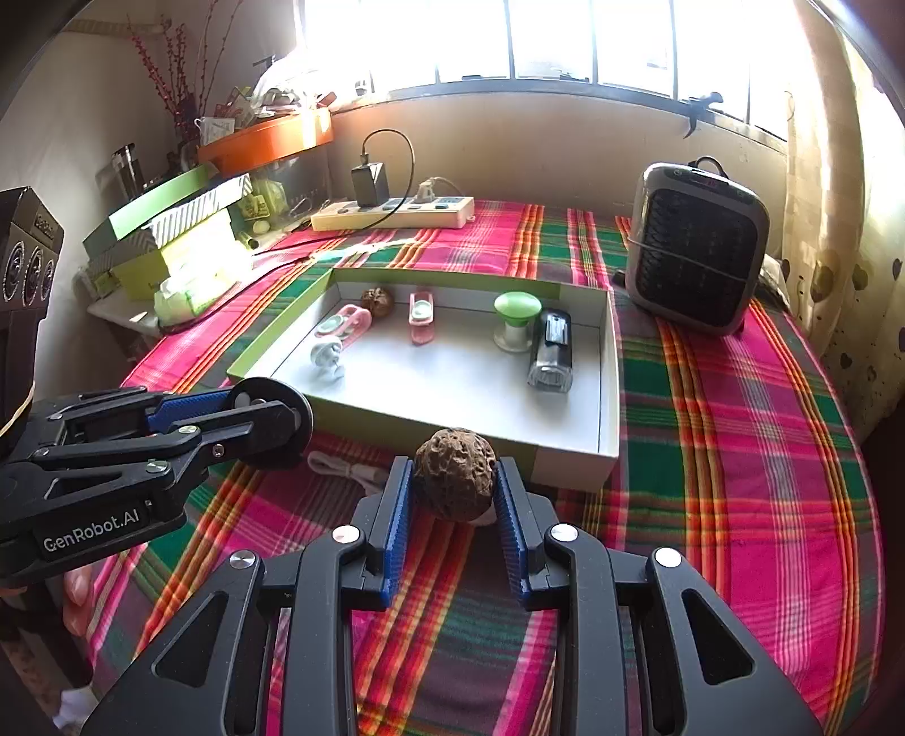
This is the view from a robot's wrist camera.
farther from lens, the plaid cloth or the power strip ... power strip
viewer distance to the rough brown walnut at pixel (x=453, y=466) (meters) ... 0.10
the black round disc at pixel (x=246, y=392) z-depth (meters) ... 0.14
